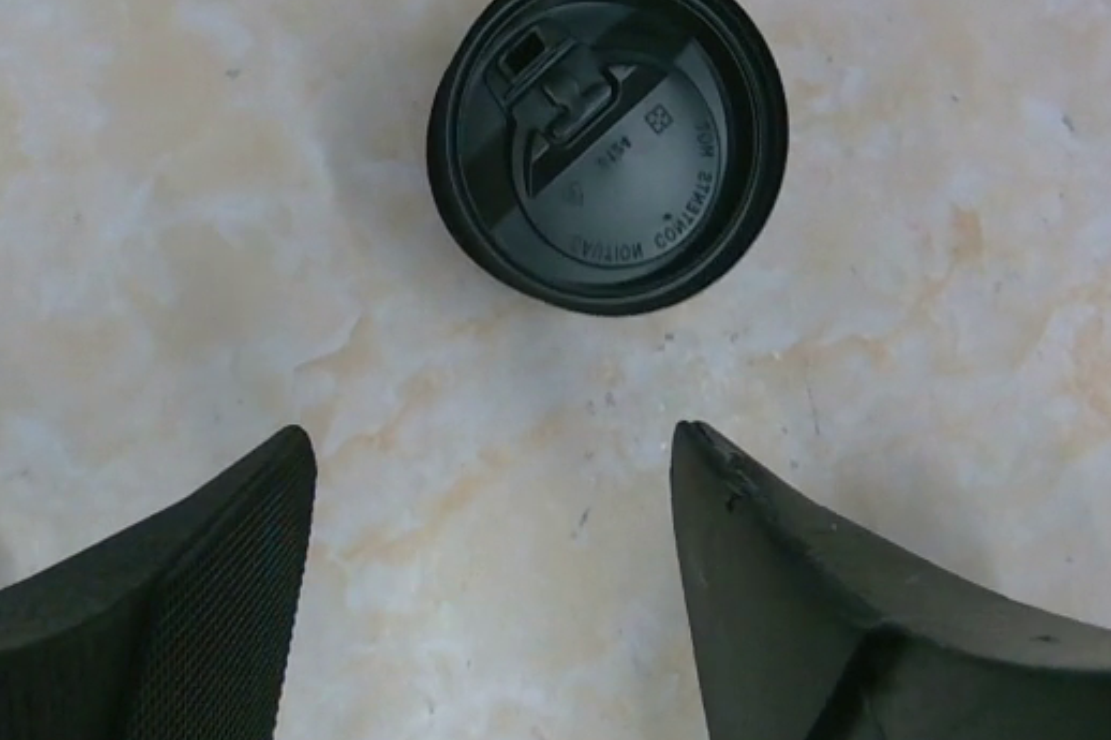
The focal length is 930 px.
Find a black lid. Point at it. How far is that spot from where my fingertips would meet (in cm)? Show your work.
Where the fingertips would meet: at (491, 447), depth ≈ 14.9 cm
Black lid: at (605, 144), depth ≈ 24.9 cm
Ahead = object depth - fingertip depth = 24.9 - 14.9 = 10.0 cm
Right of the fingertips ≈ 3.1 cm
Down from the fingertips ≈ -6.8 cm
Straight-line distance = √(ahead² + right² + down²) = √(10.0² + 3.1² + (-6.8)²) = 12.5 cm
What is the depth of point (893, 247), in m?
0.315
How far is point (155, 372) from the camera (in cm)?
27.9
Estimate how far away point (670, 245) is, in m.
0.256
